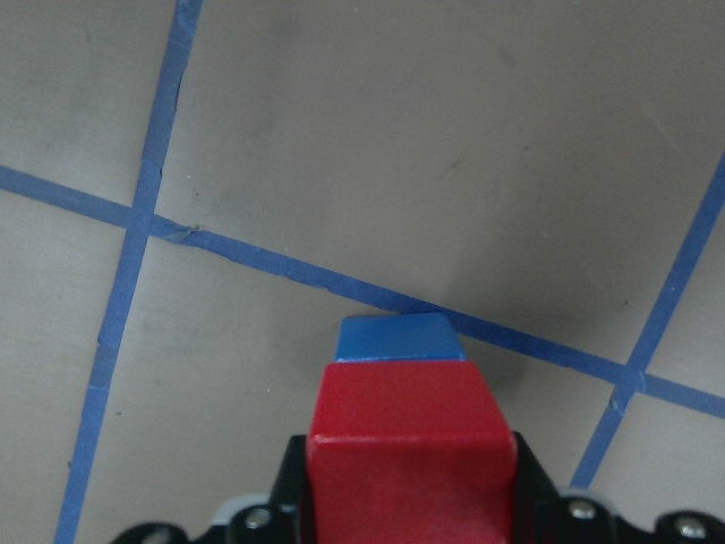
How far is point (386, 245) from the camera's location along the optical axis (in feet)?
0.771

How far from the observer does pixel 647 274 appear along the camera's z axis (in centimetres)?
23.8

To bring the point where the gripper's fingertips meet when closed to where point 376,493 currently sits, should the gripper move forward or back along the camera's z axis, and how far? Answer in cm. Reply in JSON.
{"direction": "back", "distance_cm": 3.4}

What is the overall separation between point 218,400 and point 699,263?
0.763 feet

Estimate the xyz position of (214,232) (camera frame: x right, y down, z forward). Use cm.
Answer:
(-6.9, -1.6, 23.4)

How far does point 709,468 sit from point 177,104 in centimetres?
30.6

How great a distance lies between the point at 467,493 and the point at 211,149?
17.2 cm

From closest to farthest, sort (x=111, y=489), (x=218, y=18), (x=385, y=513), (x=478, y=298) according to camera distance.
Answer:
(x=385, y=513)
(x=218, y=18)
(x=478, y=298)
(x=111, y=489)

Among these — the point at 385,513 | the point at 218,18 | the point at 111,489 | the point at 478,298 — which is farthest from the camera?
the point at 111,489

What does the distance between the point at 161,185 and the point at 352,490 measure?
16.3cm

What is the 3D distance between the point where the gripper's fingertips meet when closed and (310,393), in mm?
99

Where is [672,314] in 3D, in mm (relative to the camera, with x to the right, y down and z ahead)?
(140, 21, 242)

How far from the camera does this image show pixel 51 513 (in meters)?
0.266

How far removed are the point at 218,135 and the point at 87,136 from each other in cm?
5.6

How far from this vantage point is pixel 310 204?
23.1 cm

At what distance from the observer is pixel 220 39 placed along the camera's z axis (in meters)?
0.216

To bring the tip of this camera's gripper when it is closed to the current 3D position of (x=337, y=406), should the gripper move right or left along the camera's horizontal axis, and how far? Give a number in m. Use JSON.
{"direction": "left", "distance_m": 0.019}

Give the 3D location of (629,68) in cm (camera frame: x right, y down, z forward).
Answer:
(10.9, -8.4, 21.9)

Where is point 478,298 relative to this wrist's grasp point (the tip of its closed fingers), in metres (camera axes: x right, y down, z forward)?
(0.039, -0.046, 0.081)

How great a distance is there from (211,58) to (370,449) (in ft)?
0.570

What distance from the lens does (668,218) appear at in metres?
0.232

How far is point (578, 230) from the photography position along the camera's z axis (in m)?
0.234

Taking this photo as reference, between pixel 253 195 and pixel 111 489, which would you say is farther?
pixel 111 489

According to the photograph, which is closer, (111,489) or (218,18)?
(218,18)

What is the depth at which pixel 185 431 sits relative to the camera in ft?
0.838

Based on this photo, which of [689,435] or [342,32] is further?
[689,435]

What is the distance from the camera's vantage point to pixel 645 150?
22.6 centimetres
